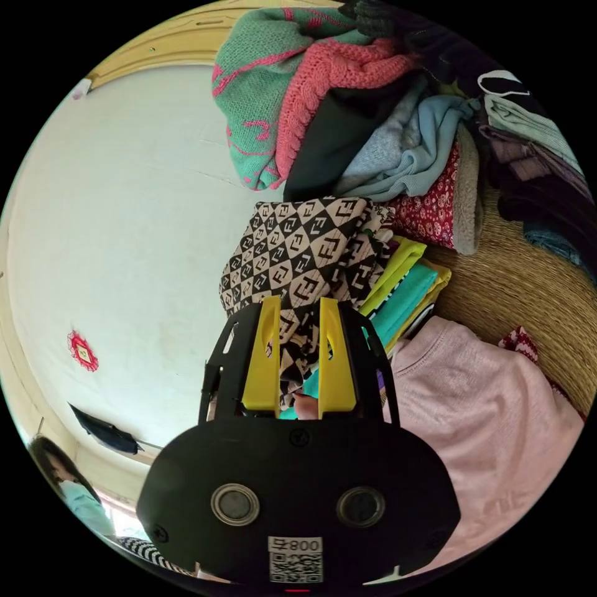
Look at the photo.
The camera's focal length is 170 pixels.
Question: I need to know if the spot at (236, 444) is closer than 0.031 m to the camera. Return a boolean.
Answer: false

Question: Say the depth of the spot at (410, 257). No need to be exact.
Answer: approximately 7 in

